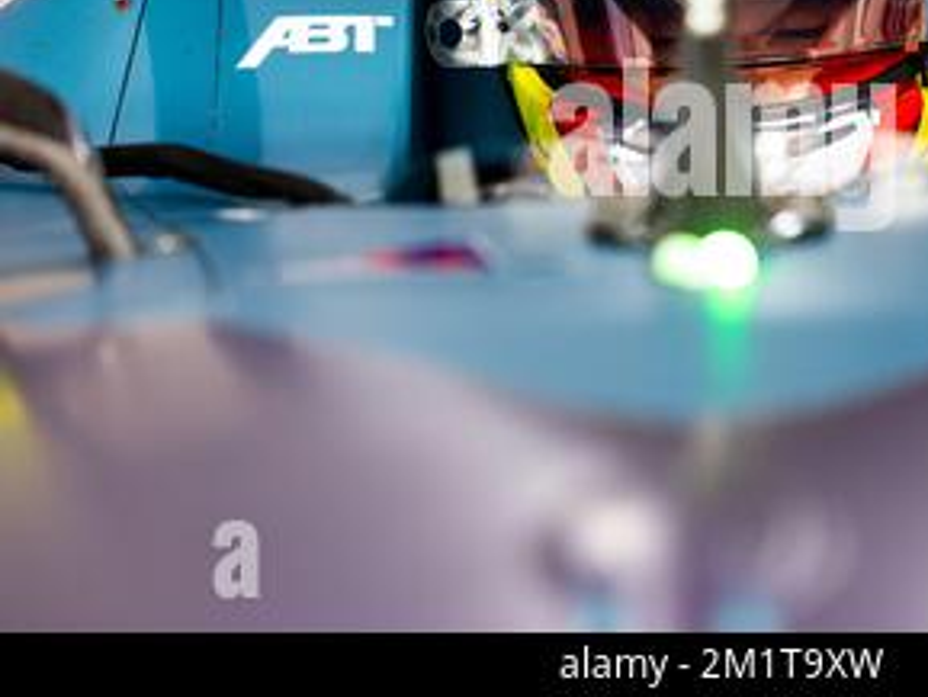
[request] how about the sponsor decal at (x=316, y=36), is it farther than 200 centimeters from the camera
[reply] No
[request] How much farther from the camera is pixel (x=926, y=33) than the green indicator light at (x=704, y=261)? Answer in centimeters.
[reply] Something like 40.2 centimeters.
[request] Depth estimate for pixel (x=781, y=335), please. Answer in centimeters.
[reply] About 100.8 centimeters.
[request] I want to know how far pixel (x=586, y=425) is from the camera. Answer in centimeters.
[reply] Roughly 97.4 centimeters from the viewpoint.
